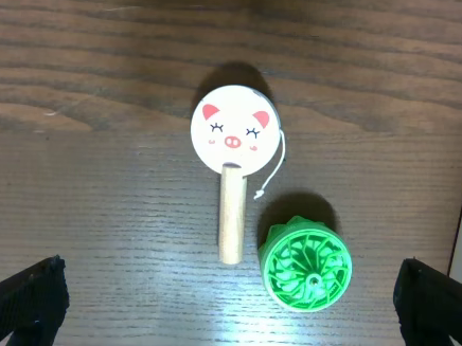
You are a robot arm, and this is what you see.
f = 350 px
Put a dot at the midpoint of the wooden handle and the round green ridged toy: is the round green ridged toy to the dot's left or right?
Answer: Right
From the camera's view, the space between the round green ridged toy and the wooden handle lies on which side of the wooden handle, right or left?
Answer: Right
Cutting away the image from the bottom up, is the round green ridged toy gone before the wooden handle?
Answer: Yes
